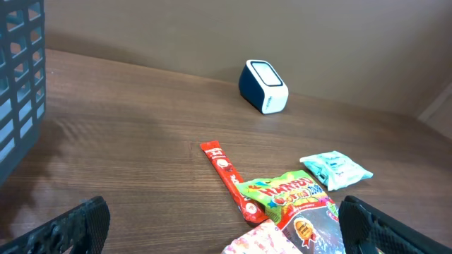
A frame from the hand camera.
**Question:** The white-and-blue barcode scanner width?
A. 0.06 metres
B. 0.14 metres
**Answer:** B.

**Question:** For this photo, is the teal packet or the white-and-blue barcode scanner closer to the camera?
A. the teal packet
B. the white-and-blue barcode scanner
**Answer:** A.

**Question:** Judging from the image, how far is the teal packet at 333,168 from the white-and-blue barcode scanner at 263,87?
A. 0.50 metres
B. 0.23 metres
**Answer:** B.

